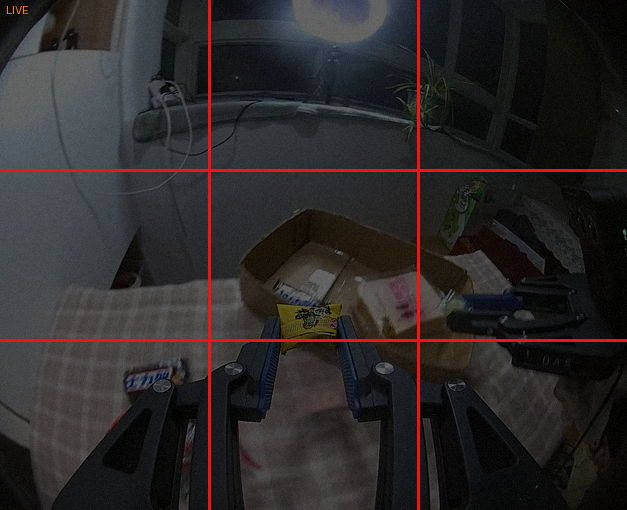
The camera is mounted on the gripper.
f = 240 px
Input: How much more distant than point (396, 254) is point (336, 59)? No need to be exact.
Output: Subtracting the depth of point (396, 254) from that of point (336, 59) gives 0.17 m.
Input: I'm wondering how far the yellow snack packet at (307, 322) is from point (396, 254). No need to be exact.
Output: The real-world distance between point (396, 254) and the yellow snack packet at (307, 322) is approximately 0.25 m.
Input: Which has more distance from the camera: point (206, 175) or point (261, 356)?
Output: In terms of distance to the camera, between point (261, 356) and point (206, 175) the larger belongs to point (206, 175).
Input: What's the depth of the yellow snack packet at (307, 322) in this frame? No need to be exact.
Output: The yellow snack packet at (307, 322) is at a depth of 0.12 m.
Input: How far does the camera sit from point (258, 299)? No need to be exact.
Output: From the lens, point (258, 299) is about 0.25 m away.
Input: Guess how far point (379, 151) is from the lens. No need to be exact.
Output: Along the camera's viewing axis, point (379, 151) is 0.63 m out.
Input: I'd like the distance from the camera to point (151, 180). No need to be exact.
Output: The depth of point (151, 180) is 0.52 m.
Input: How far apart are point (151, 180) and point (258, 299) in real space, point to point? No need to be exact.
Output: Measured in 3D, the distance from point (151, 180) to point (258, 299) is 0.53 m.
